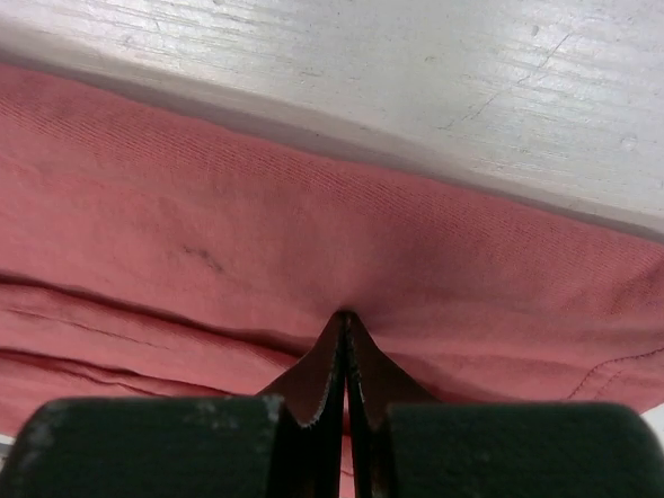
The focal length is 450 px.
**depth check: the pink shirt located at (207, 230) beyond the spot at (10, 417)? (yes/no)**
no

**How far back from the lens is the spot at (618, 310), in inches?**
It's roughly 4.5 in from the lens.

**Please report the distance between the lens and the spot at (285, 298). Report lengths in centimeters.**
Its depth is about 13.9 cm.

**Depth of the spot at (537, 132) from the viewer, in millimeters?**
That's 93 mm.

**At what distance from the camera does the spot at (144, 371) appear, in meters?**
The camera is 0.188 m from the spot at (144, 371).

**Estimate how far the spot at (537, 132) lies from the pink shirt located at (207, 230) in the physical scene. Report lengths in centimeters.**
Roughly 8.6 cm in a straight line.

